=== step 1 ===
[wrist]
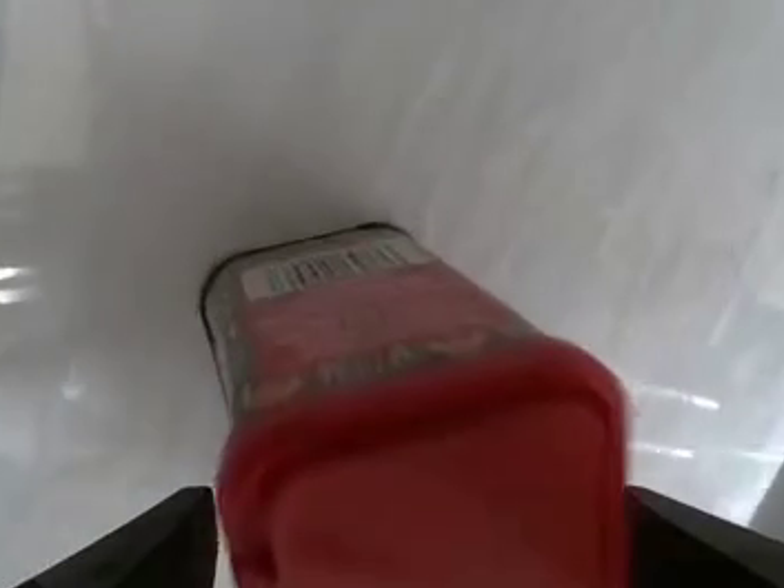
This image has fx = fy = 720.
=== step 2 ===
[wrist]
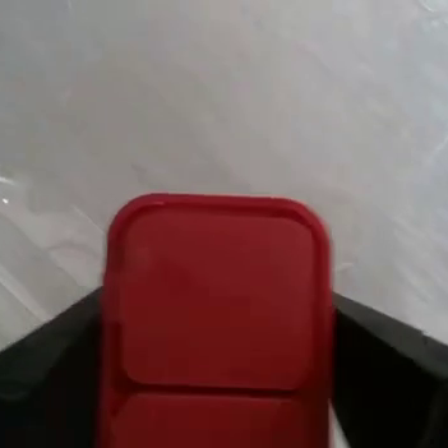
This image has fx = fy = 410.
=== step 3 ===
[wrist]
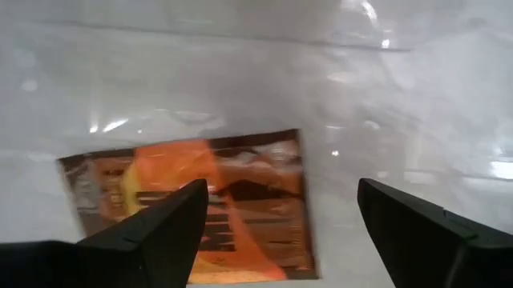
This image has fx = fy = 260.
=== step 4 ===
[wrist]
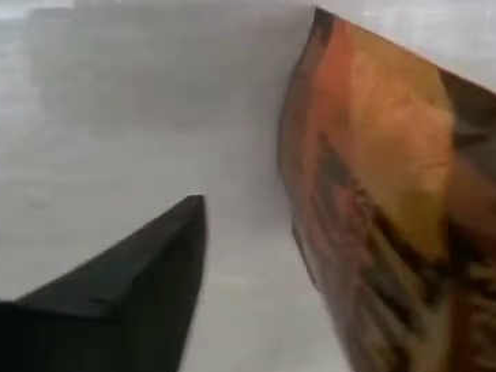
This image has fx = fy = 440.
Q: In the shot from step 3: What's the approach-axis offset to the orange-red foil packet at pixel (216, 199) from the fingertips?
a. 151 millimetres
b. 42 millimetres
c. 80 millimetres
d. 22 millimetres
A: d.
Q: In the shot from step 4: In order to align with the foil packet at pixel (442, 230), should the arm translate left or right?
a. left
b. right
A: b.
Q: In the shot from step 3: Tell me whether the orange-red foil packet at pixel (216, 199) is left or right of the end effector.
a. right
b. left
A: b.
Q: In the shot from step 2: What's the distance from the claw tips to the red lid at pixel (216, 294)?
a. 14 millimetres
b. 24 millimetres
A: b.
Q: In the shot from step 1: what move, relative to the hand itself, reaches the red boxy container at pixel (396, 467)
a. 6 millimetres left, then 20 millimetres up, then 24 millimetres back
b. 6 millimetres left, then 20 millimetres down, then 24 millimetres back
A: a.
